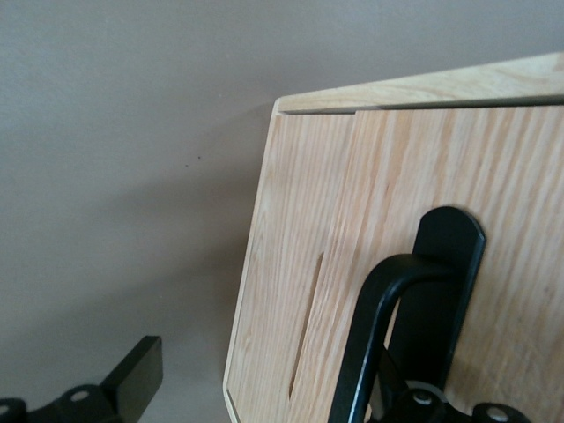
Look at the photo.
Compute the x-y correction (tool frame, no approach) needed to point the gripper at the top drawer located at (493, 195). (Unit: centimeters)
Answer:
Move the gripper 8.8 centimeters right and 6.6 centimeters up.
